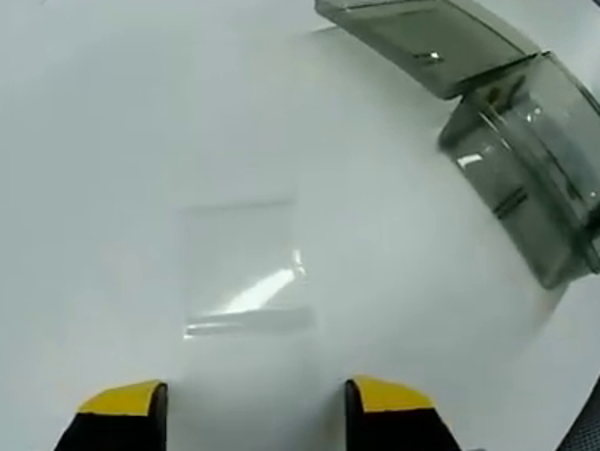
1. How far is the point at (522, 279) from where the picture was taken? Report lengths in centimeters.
15.5 cm.
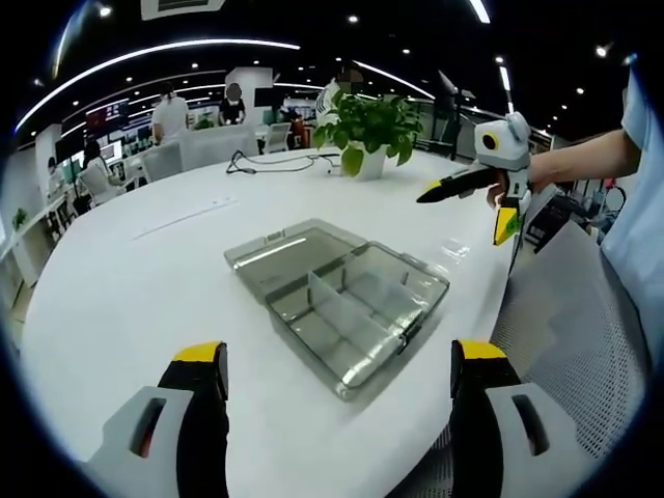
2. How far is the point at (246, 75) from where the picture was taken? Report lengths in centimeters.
363.3 cm.
